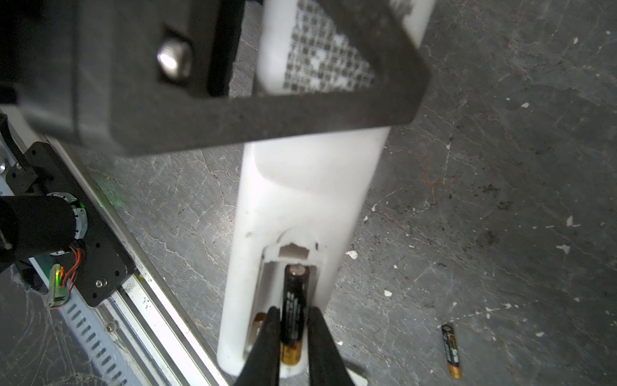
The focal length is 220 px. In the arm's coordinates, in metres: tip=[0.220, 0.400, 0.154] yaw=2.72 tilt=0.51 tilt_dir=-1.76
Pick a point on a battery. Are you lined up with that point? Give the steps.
Battery: pixel (296, 272)
Where the gripper would land: (310, 246)
Gap right in the image ≈ 0.002 m
Gap up in the image ≈ 0.022 m, after correcting for the viewing angle (in raw pixels, the point is below the landing spot)
Image right, in the arm's axes = (cos(yaw), sin(yaw)) = (cos(2.72), sin(2.72)) = (-0.912, 0.409)
Image up, in the arm's axes = (-sin(yaw), cos(yaw)) = (-0.409, -0.912)
Move = gap right × image right + gap up × image up = 0.002 × (-0.912, 0.409) + 0.022 × (-0.409, -0.912) = (-0.011, -0.019) m
Goal = tip + move = (0.220, 0.400) + (-0.011, -0.019) = (0.209, 0.381) m
Distance to move = √((-0.011)² + (-0.019)²) = 0.022 m
Lined up (within 0.02 m)? 0.022 ≥ 0.02, so no
